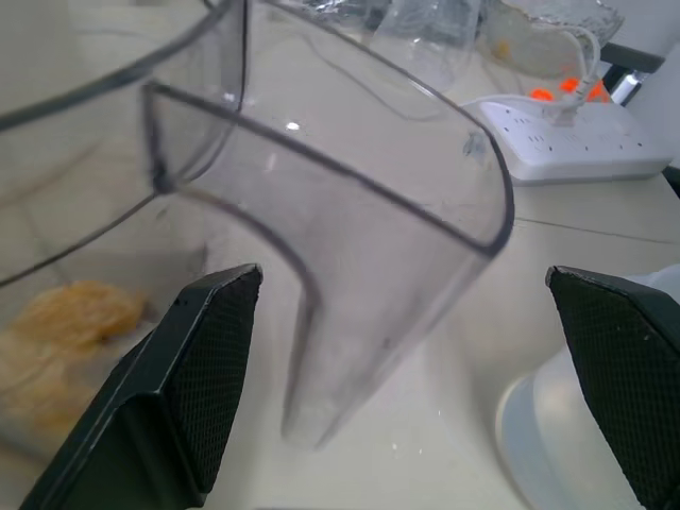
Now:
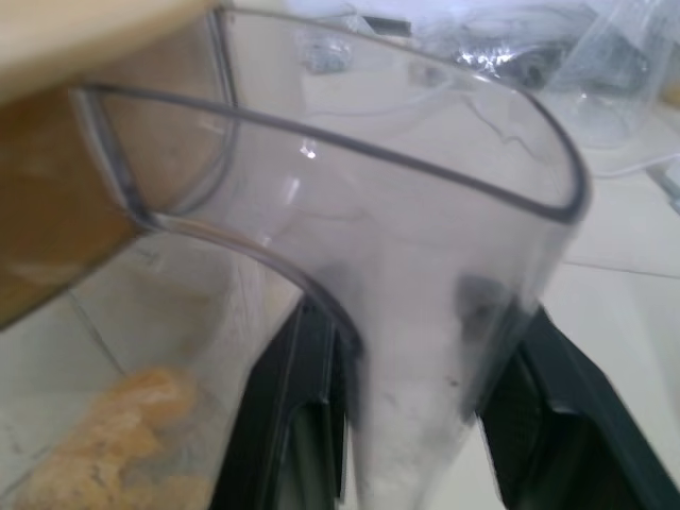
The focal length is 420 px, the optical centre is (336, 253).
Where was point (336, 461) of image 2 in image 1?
on the gripper
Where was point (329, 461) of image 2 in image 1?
on the gripper
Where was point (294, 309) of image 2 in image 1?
on the gripper
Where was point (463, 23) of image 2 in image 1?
out of view
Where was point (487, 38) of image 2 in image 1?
out of view
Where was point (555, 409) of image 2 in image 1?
on the gripper
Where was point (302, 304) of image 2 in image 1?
on the gripper
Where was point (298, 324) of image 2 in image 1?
on the gripper
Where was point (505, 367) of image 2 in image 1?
on the gripper
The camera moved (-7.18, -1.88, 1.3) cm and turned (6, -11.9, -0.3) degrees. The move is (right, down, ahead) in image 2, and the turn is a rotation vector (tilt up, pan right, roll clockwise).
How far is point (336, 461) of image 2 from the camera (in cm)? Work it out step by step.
Match in image 1: it moves with the camera, so can't triangulate
Estimated depth ~ 6.8 cm
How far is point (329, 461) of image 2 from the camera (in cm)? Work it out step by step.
Match in image 1: it moves with the camera, so can't triangulate
Estimated depth ~ 6.7 cm
